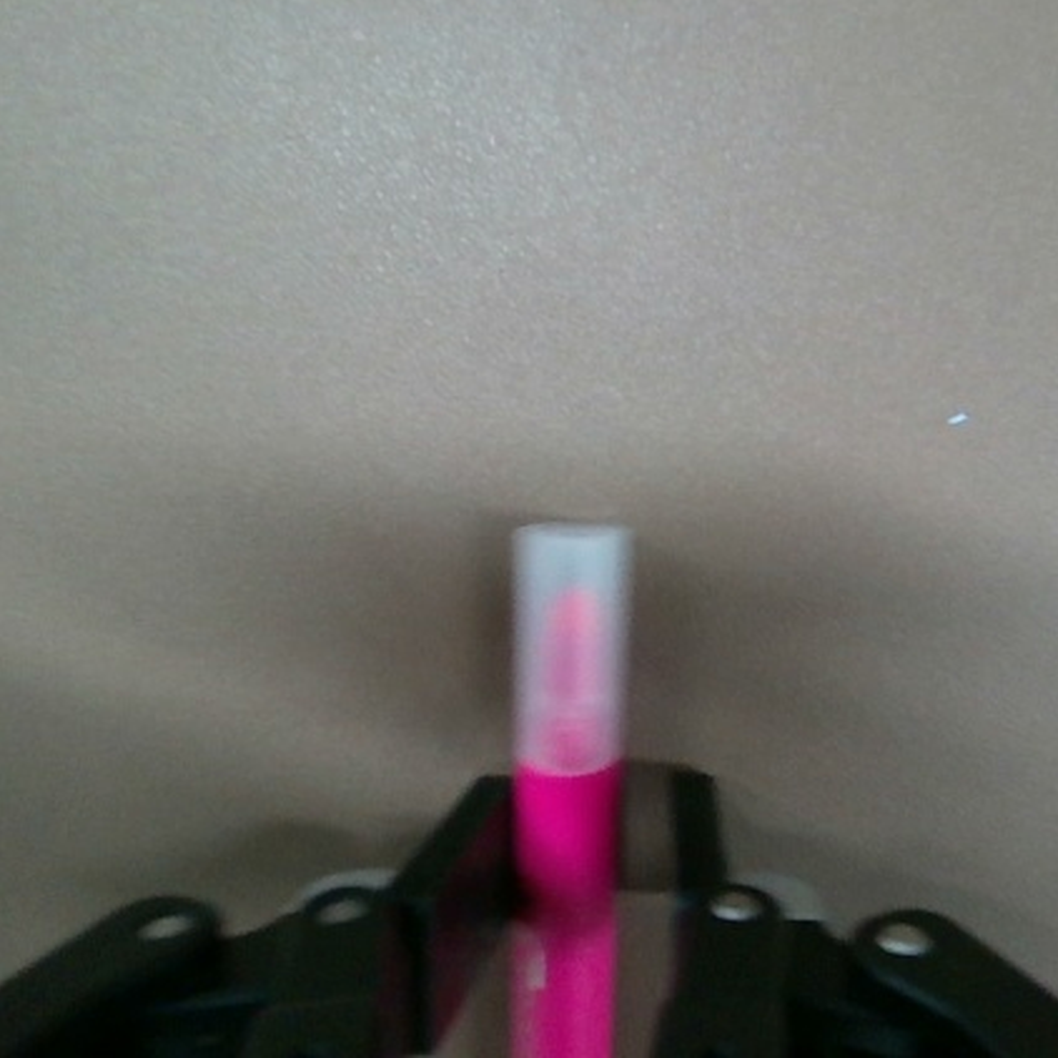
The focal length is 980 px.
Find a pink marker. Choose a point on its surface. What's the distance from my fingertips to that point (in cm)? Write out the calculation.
Where the fingertips would meet: pixel (583, 834), depth ≈ 16.4 cm
Pink marker: pixel (567, 567), depth ≈ 13.8 cm
Ahead = object depth - fingertip depth = 13.8 - 16.4 = -2.6 cm
Right of the fingertips ≈ 0.0 cm
Down from the fingertips ≈ -4.8 cm
Straight-line distance = √(ahead² + right² + down²) = √((-2.6)² + 0.0² + (-4.8)²) = 5.5 cm
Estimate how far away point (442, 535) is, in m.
0.146
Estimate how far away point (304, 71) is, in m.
0.139
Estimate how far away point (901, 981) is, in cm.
10.3
